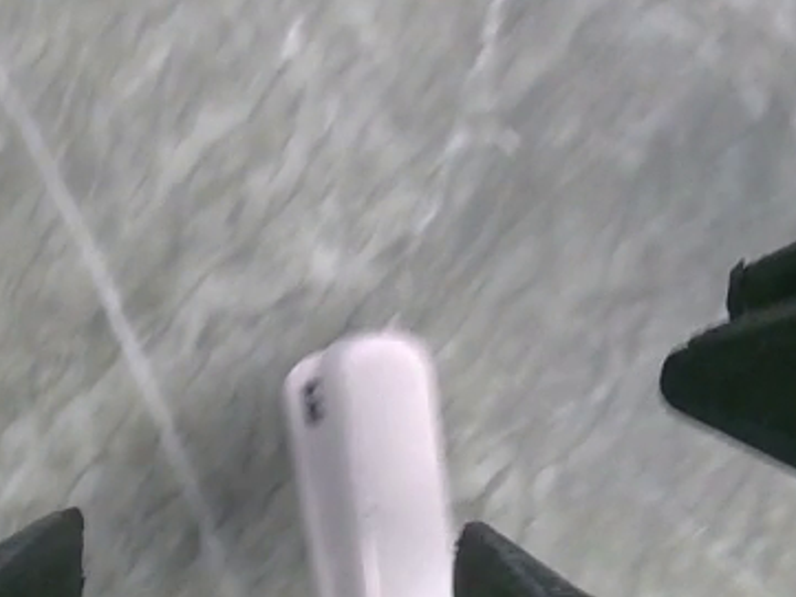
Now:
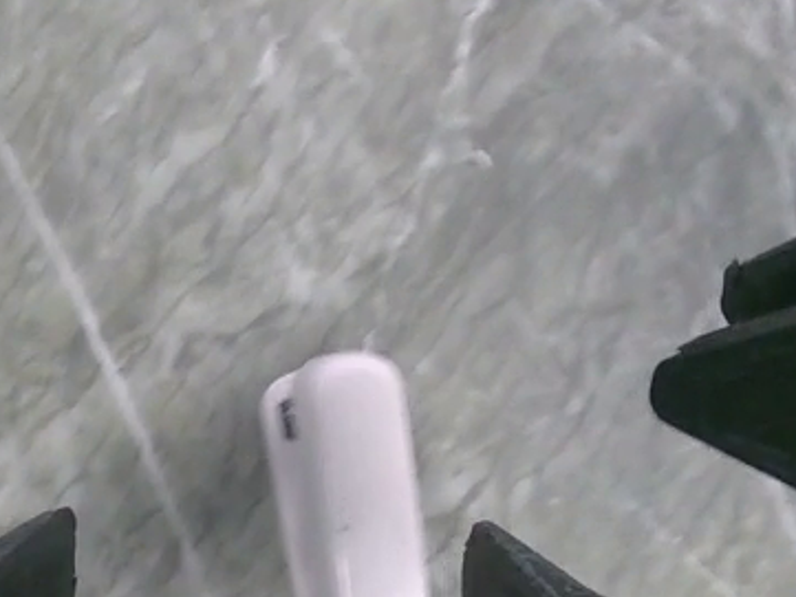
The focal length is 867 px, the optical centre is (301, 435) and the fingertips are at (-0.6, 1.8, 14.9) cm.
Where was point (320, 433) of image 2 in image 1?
[344, 417]
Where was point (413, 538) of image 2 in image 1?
[440, 524]
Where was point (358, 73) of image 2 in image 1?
[384, 53]
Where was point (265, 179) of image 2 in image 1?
[290, 158]
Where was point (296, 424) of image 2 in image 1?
[320, 407]
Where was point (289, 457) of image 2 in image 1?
[312, 440]
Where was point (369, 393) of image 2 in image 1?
[395, 376]
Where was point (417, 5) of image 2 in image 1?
out of view
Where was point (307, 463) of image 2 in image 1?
[331, 447]
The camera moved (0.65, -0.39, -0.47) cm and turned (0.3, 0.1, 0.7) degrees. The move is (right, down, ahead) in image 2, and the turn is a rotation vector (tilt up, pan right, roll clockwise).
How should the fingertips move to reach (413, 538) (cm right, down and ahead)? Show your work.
In image 1: (440, 524)
Lens distortion: small
Corrected for the turn = (440, 524) rotated by (-0.3, -0.1, -0.7) degrees = (440, 527)
Shift in x = 440 - 413 = 27 px
Pixels from centre = 440 - 301 = 139 px
Depth = (focal length * move right - pixels from centre * move ahead) / shift = (867 * 0.65 - 139 * (-0.47)) / 27 = (563.55 - (-65.33)) / 27 = 628.88 / 27 = 23.3 cm
Right of the camera = (x - centre x) * depth / focal length = (413 - 301) * 23.3 / 867 = 3.0 cm
Down from the camera = (y - centre y) * depth / focal length = (538 - 435) * 23.3 / 867 = 2.8 cm
From the fingertips = (right, down, depth) - fingertips = (3.0, 2.8, 23.3) - (-0.6, 1.8, 14.9) = (3.6, 1.0, 8.4) cm
Between the fingers? no
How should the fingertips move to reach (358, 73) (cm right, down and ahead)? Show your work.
In image 1: (384, 53)
Lens distortion: small
Corrected for the turn = (384, 53) rotated by (-0.3, -0.1, -0.7) degrees = (378, 57)
Shift in x = 378 - 358 = 20 px
Pixels from centre = 378 - 301 = 77 px
Depth = (focal length * move right - pixels from centre * move ahead) / shift = (867 * 0.65 - 77 * (-0.47)) / 20 = (563.55 - (-36.19)) / 20 = 599.74 / 20 = 30.0 cm
Right of the camera = (x - centre x) * depth / focal length = (358 - 301) * 30.0 / 867 = 2.0 cm
Down from the camera = (y - centre y) * depth / focal length = (73 - 435) * 30.0 / 867 = -12.5 cm
From the fingertips = (right, down, depth) - fingertips = (2.0, -12.5, 30.0) - (-0.6, 1.8, 14.9) = (2.6, -14.3, 15.1) cm
Between the fingers? no
